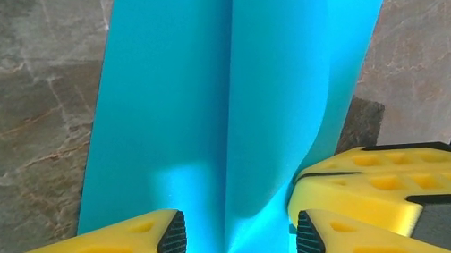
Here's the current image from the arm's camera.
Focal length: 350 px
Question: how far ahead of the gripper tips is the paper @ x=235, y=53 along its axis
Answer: 1.8 cm

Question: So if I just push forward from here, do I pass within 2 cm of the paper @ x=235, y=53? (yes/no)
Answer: no

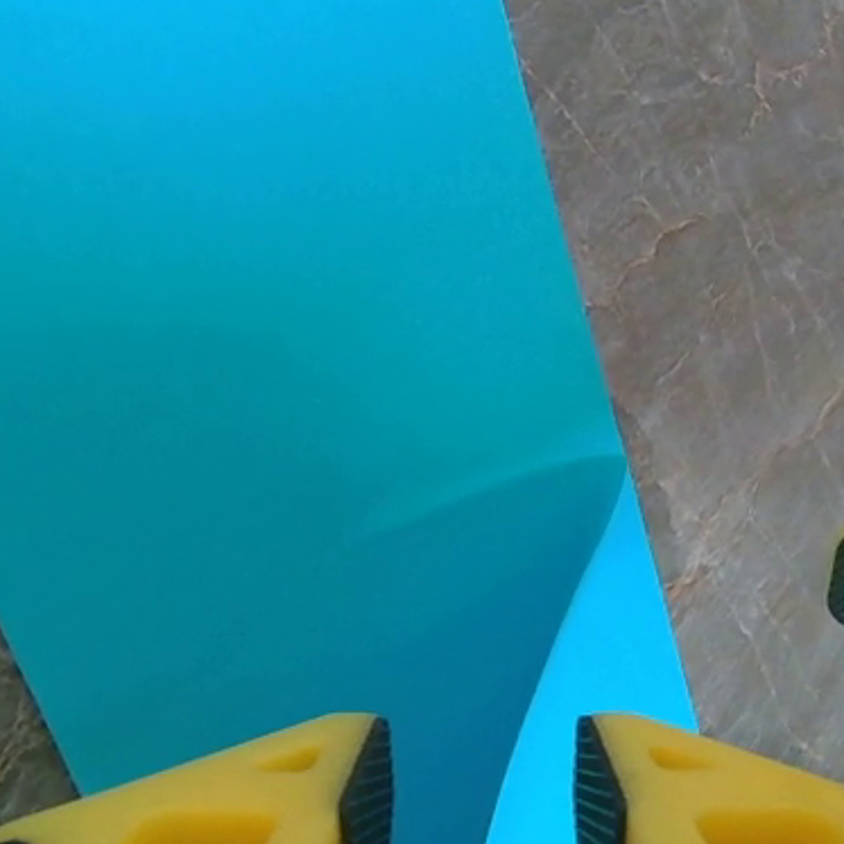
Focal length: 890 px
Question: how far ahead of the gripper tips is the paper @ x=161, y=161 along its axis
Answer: 3.4 cm

